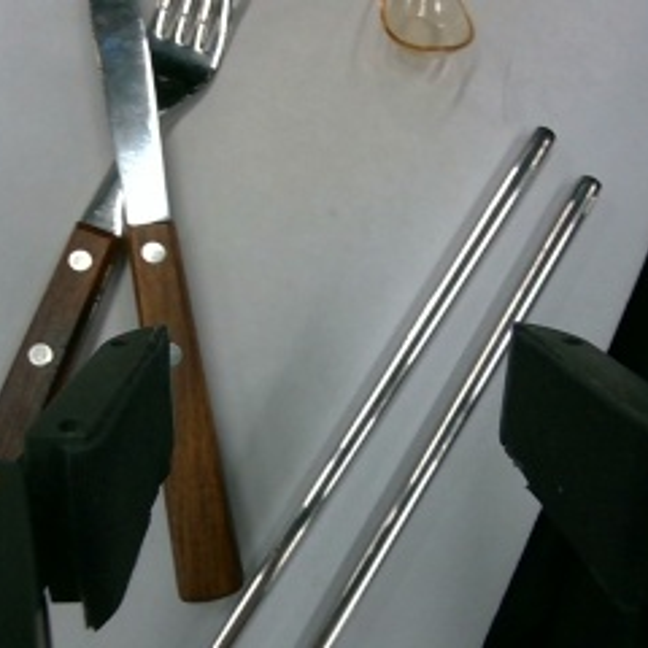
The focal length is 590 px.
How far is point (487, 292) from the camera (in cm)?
17.0
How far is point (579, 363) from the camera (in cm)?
8.4
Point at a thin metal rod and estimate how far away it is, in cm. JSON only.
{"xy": [535, 152], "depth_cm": 17.8}
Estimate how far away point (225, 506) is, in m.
0.148
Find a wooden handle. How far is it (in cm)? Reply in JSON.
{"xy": [209, 568], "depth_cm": 14.4}
